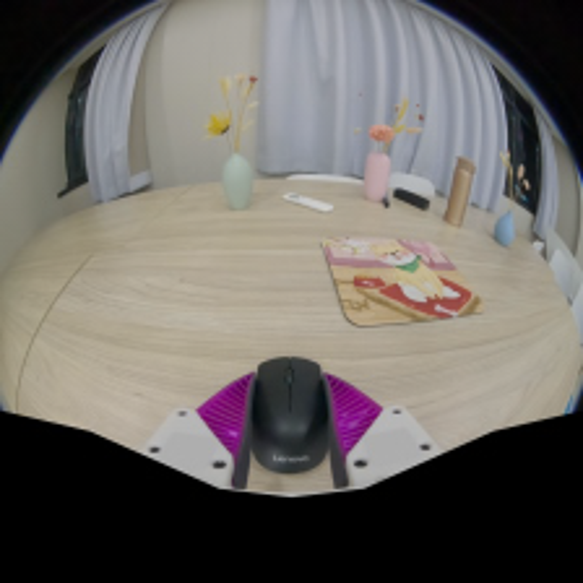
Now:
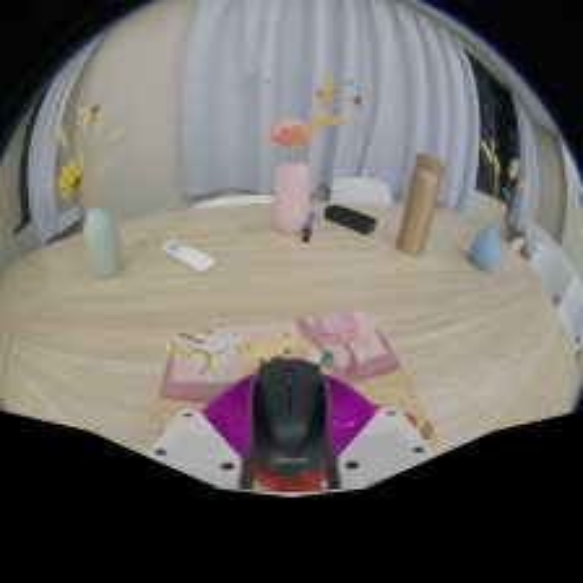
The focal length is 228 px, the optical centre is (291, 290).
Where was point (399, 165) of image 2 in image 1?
[441, 167]
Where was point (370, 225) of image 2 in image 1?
[426, 204]
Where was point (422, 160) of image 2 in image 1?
[461, 161]
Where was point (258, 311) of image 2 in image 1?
[373, 234]
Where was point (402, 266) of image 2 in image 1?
[449, 230]
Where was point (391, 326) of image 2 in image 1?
[447, 253]
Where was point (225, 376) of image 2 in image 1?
[366, 256]
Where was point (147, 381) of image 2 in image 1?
[311, 257]
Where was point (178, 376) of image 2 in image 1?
[336, 254]
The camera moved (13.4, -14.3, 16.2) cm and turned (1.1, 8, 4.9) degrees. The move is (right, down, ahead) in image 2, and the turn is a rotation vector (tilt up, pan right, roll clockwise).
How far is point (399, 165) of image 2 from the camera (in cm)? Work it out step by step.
Match in image 1: (441, 167)
Lens distortion: too large to triangulate
Depth ≈ 99.5 cm
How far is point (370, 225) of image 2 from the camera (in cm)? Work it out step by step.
Match in image 1: (426, 204)
Lens distortion: too large to triangulate
Depth ≈ 47.2 cm
